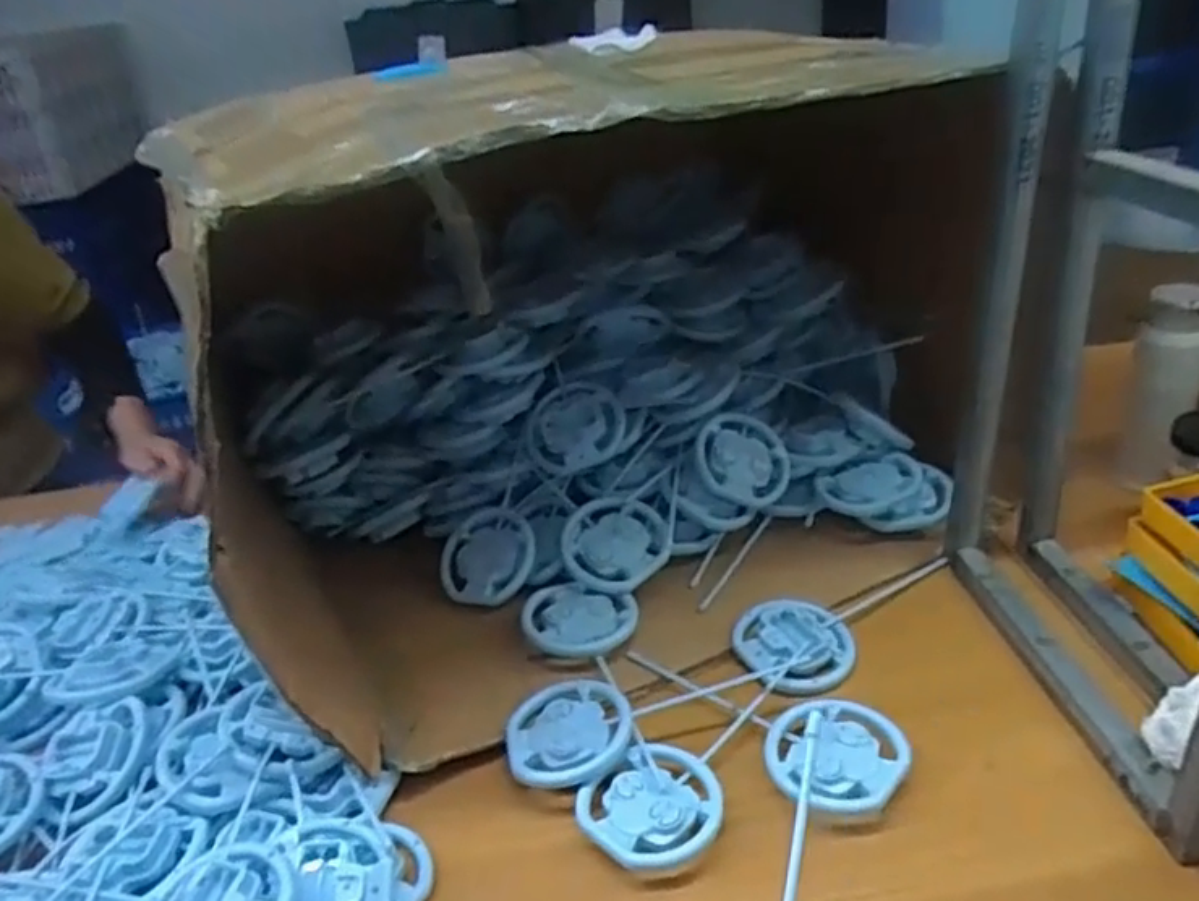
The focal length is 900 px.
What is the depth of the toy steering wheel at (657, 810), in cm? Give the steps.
Edge pixels: (573, 810), (724, 810)
True size ≈ 11.0 cm
Apparent size = 724 − 573 = 151 px
Depth = focal length × true size ÷ apparent size = 900 × 11.0 ÷ 151 = 65.6 cm
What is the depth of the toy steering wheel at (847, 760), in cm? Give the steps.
Edge pixels: (763, 759), (912, 759)
True size ≈ 11.2 cm
Apparent size = 912 − 763 = 149 px
Depth = focal length × true size ÷ apparent size = 900 × 11.2 ÷ 149 = 67.7 cm
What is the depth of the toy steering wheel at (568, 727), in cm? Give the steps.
Edge pixels: (504, 734), (632, 734)
True size ≈ 10.2 cm
Apparent size = 632 − 504 = 128 px
Depth = focal length × true size ÷ apparent size = 900 × 10.2 ÷ 128 = 71.7 cm
